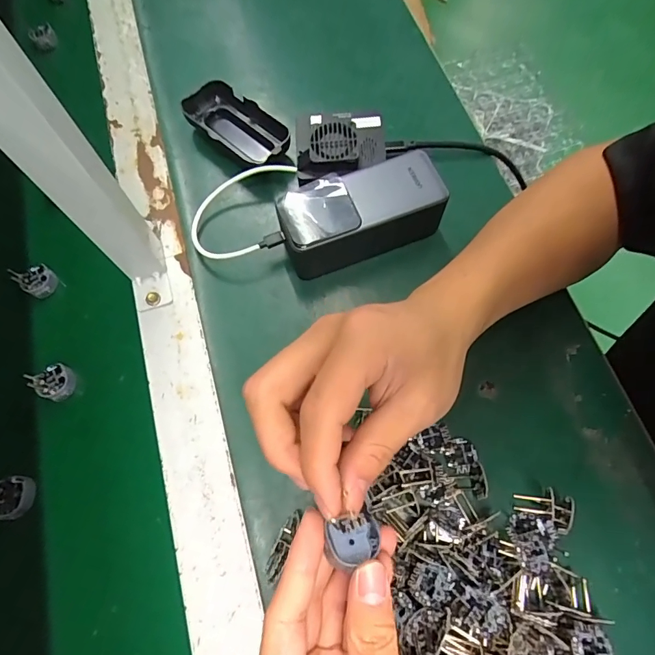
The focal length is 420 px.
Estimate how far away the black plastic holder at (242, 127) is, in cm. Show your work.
Edges: (194, 92), (284, 155)
Real span ≈ 10.5 cm
Span in pixels = sqrt((284 - 194)^2 + (155 - 92)^2) = 110 px
Distance = focal length * real span / span in pixels = 420 * 10.5 / 110 = 40.1 cm
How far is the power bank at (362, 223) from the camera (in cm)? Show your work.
Edges: (284, 238), (445, 185)
Real span ≈ 13.9 cm
Span in pixels = sqrt((445 - 284)^2 + (238 - 185)^2) = 169 px
Distance = focal length * real span / span in pixels = 420 * 13.9 / 169 = 34.5 cm
